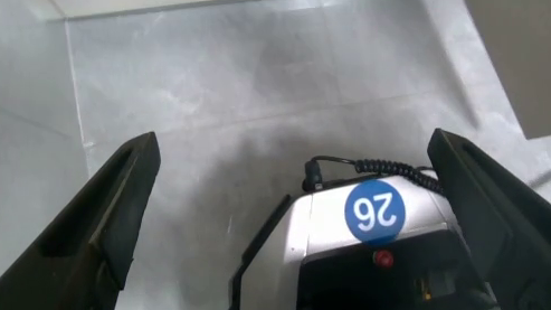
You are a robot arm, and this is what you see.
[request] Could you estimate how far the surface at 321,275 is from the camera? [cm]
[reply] Roughly 52.7 centimeters.
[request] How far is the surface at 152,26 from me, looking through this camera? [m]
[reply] 0.765 meters from the camera.
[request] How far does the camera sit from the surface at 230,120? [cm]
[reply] Maybe 77.6 centimeters.
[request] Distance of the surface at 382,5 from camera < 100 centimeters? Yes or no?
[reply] Yes.
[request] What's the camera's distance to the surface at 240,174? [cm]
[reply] 77.1 centimeters from the camera.
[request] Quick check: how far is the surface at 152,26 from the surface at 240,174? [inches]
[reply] Best guess: 14.2 inches.
